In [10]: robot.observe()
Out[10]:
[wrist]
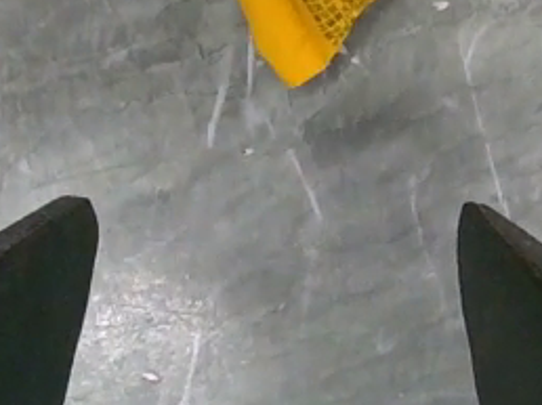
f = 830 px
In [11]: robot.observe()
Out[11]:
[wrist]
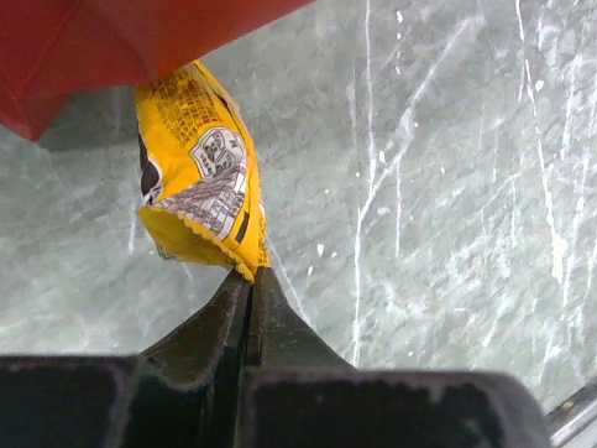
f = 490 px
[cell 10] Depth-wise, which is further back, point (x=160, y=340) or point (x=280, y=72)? point (x=160, y=340)
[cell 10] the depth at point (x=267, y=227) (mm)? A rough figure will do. roughly 209 mm
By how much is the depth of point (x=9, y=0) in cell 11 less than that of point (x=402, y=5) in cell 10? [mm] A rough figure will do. 83 mm
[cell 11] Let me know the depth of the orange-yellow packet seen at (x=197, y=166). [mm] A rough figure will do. roughly 148 mm
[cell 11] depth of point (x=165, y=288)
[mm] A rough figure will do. roughly 241 mm
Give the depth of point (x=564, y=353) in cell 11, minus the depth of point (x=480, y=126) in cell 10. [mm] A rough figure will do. 193 mm
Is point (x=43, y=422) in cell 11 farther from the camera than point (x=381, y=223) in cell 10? no
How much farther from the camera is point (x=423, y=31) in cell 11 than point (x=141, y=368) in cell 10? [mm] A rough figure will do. 79 mm
